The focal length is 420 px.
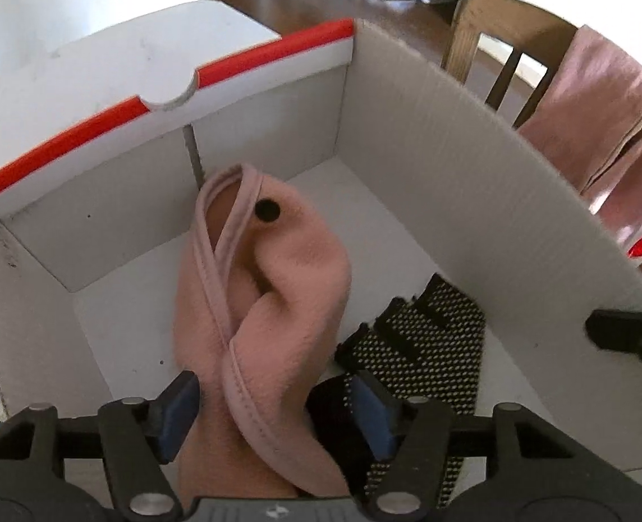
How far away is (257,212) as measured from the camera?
0.189 meters

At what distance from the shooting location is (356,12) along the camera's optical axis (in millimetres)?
1754

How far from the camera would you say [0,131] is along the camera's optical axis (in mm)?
290

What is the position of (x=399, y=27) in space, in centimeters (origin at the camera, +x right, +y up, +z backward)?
(38.9, 108.0, -171.7)

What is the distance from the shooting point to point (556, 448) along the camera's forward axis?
0.245 feet

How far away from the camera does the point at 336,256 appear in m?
0.180

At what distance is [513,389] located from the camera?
212mm

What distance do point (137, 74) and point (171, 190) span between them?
192 mm

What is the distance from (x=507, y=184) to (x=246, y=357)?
0.131 metres

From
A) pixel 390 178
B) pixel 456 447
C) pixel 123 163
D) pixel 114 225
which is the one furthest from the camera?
pixel 390 178

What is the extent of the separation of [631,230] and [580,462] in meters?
0.510

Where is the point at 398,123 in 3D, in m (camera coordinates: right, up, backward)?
(0.042, 0.073, -0.213)

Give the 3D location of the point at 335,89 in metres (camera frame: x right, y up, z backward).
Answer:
(0.010, 0.099, -0.229)

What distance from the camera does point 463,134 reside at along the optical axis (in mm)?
179

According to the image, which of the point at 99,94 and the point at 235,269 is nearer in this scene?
the point at 235,269

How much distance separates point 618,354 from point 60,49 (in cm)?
52.9

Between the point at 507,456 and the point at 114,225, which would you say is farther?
the point at 114,225

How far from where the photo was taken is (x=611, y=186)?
1.383 feet

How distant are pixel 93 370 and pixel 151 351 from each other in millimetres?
34

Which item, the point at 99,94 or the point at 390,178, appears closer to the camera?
the point at 390,178

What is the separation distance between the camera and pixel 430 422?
90 millimetres

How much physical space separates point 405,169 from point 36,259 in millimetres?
207

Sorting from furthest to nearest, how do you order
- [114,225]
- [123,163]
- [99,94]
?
1. [99,94]
2. [114,225]
3. [123,163]
